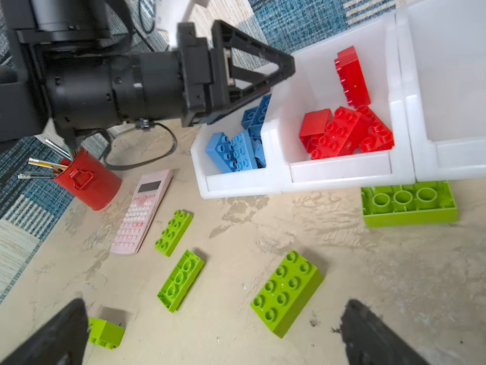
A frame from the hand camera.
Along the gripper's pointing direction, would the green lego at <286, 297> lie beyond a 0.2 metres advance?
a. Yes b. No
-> b
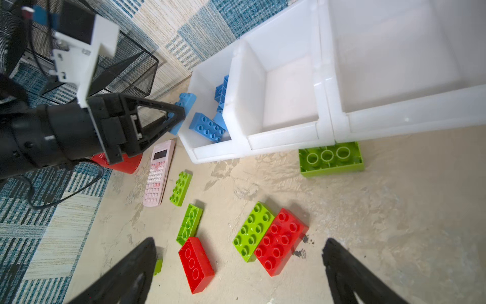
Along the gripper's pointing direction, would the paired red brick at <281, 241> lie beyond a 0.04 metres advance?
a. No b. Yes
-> b
